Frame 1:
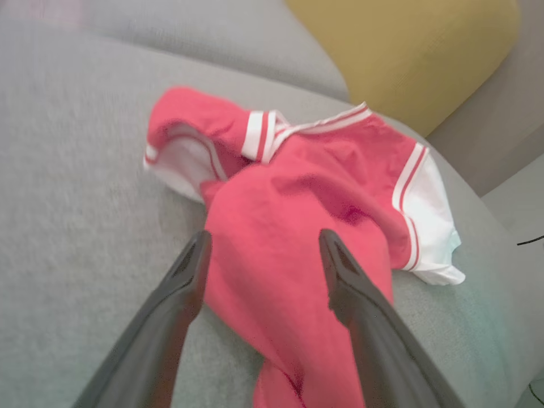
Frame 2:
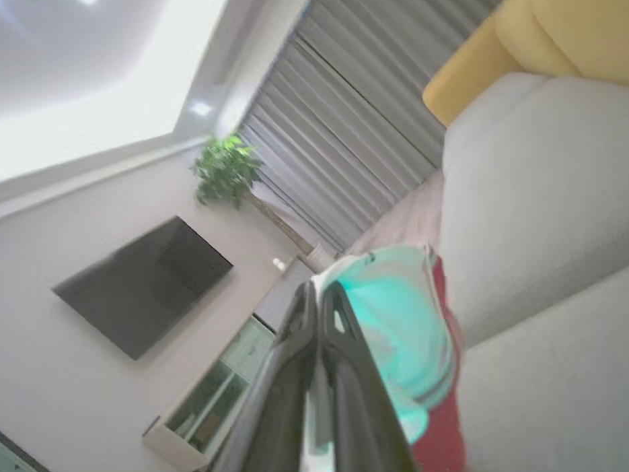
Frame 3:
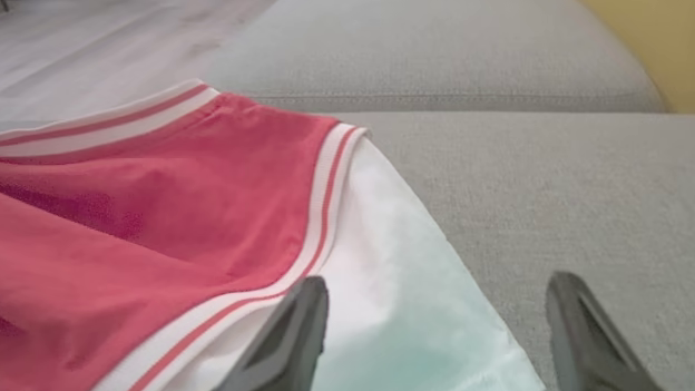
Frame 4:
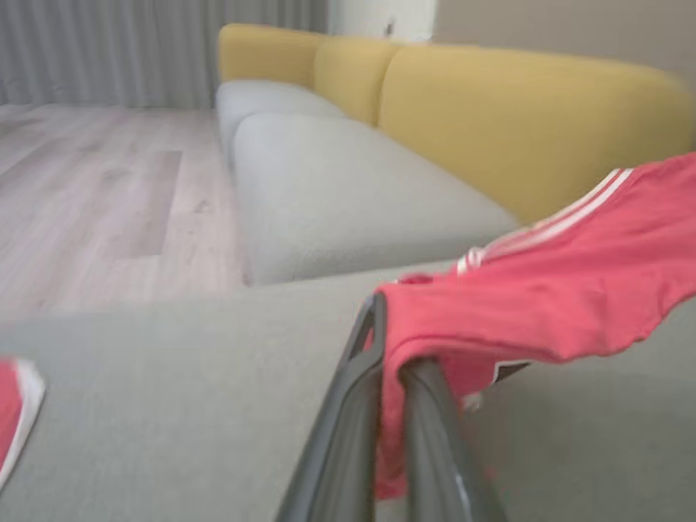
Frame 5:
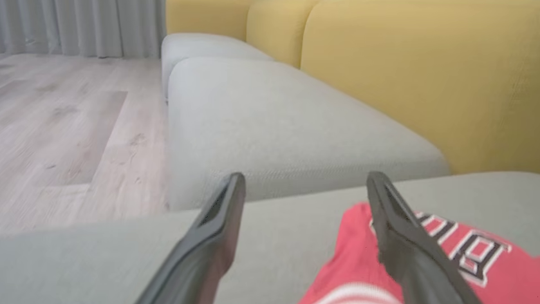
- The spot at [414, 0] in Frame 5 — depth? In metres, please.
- 0.884 meters
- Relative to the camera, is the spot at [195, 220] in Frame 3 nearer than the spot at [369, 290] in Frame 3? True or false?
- false
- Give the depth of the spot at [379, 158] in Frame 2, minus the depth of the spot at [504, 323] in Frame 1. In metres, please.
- 3.385 meters
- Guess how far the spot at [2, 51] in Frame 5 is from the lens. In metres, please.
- 2.963 meters
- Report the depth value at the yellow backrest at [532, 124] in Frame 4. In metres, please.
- 0.792 meters
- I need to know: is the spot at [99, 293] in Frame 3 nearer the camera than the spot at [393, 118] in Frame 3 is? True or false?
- true
